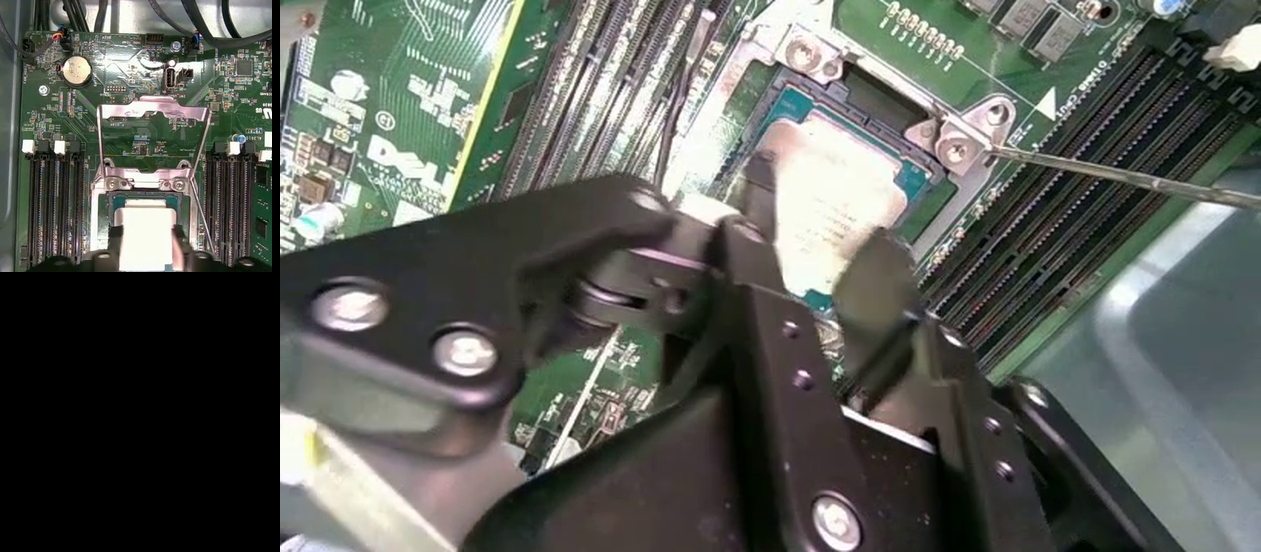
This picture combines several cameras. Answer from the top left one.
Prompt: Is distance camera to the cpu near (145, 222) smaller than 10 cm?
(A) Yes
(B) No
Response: (B) No

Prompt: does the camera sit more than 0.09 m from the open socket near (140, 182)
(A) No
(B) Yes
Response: (B) Yes

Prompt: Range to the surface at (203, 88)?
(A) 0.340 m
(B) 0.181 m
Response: (B) 0.181 m

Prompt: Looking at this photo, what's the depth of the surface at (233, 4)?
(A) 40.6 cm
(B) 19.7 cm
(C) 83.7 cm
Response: (B) 19.7 cm

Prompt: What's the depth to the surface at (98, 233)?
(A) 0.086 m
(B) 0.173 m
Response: (B) 0.173 m

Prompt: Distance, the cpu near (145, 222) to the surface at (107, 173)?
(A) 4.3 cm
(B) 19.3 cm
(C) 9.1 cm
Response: (A) 4.3 cm

